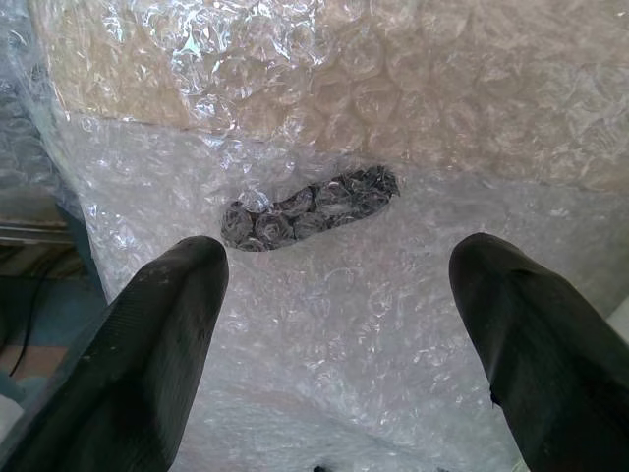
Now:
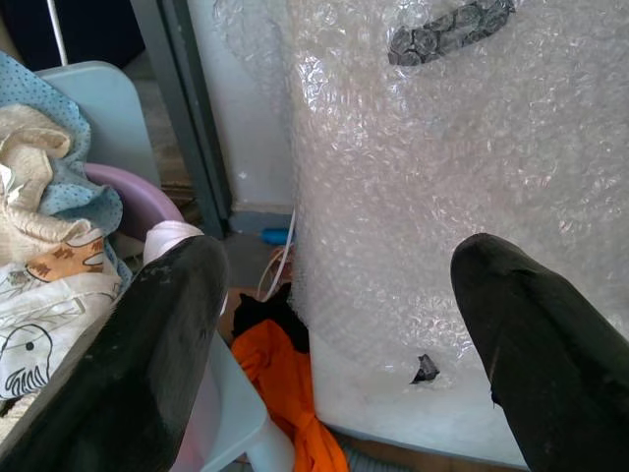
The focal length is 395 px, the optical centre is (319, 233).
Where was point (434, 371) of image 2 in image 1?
out of view
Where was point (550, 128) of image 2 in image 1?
[454, 320]
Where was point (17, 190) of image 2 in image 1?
out of view
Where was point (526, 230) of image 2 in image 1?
[428, 419]
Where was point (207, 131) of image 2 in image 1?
hidden
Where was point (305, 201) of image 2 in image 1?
hidden
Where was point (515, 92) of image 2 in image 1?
[407, 281]
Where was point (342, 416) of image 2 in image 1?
out of view
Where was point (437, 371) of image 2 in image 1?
out of view
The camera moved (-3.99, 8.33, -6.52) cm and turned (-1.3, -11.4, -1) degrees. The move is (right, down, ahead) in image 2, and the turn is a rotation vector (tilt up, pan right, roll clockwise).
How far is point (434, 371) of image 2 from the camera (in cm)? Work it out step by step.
Match in image 1: out of view, so can't triangulate
Depth by eye ≈ 31.0 cm
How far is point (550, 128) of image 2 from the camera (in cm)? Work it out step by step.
Match in image 1: (454, 320)
Lens distortion: small
With the camera's turn undone = (454, 320) rotated by (1.3, 11.4, 1) degrees = (547, 322)
Disparity in y = 322 - 128 = 194 px
Pixels from centre = 322 - 233 = 89 px
Depth = (focal length × move down - pixels from centre × move ahead) / disparity = (395 × 8.33 - 89 × (-6.52)) / 194 = (3290.35 - (-580.28)) / 194 = 3870.63 / 194 = 20.0 cm
